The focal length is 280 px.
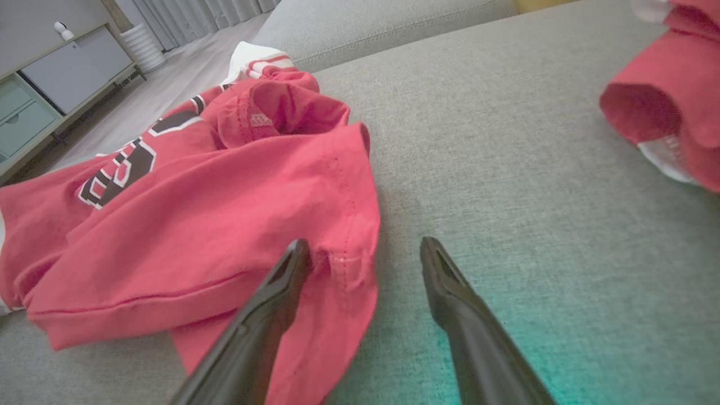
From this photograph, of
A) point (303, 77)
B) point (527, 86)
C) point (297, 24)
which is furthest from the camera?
point (297, 24)

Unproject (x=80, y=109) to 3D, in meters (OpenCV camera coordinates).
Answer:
(-1.966, -0.812, 1.850)

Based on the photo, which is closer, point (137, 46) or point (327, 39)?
point (327, 39)

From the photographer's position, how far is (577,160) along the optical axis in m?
0.124

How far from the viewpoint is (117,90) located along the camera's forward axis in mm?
2470

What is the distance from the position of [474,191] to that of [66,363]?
0.724ft

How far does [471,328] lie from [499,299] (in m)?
0.037

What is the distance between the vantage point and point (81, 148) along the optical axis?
169.4cm

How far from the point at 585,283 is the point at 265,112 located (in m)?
0.161

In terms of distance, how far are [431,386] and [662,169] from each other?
127 mm

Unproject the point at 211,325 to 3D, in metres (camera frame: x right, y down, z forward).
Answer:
(-0.060, 0.041, 0.111)

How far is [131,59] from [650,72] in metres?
3.375

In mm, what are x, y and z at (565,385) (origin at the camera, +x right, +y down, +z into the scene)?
(61, 48, 80)

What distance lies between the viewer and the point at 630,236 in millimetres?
99

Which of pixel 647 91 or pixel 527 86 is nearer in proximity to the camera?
pixel 647 91

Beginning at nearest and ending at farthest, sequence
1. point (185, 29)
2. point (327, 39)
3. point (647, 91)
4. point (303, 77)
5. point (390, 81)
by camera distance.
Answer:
1. point (647, 91)
2. point (303, 77)
3. point (390, 81)
4. point (327, 39)
5. point (185, 29)

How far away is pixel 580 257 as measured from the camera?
10.0 cm

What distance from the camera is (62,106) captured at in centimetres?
172.5

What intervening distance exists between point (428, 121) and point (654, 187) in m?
0.111

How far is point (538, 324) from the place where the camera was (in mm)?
91

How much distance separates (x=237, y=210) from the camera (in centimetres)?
11.3

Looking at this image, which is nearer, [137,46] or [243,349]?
[243,349]

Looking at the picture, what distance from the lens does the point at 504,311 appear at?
0.096 meters
